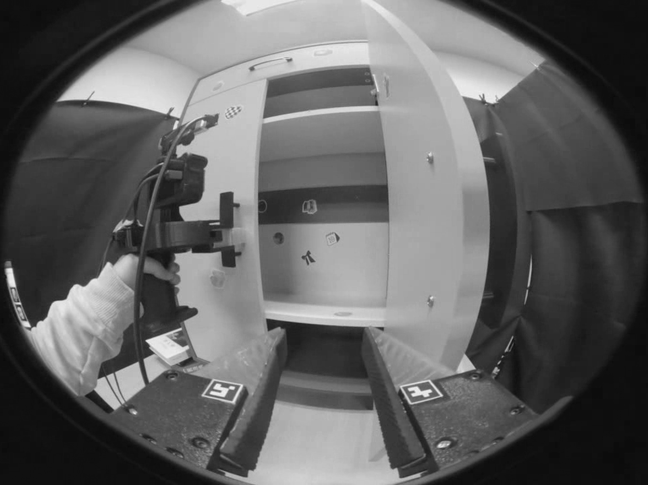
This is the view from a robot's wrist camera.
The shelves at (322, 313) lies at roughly 16.2 inches from the camera.
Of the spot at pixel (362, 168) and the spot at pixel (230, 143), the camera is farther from the spot at pixel (362, 168).
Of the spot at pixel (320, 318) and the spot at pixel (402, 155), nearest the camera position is the spot at pixel (402, 155).
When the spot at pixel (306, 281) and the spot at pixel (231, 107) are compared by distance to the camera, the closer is the spot at pixel (231, 107).
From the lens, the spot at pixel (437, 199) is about 4.3 inches away.
